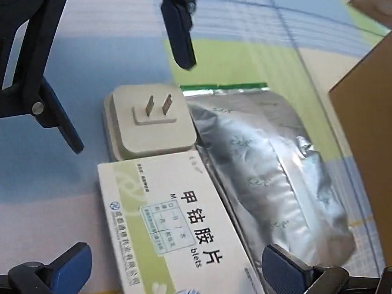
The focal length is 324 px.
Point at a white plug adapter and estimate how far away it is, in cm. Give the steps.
Location: (149, 127)
Edge pixels: (104, 125), (189, 113)
Size in the image = √((189 - 104)² + (125 - 113)²) = 86 px
Physical size ≈ 5.6 cm
Depth = focal length × physical size / size in the image = 324 × 5.6 / 86 = 21.1 cm
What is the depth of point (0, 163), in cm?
18.9
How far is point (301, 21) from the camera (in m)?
0.356
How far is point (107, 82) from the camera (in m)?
0.235
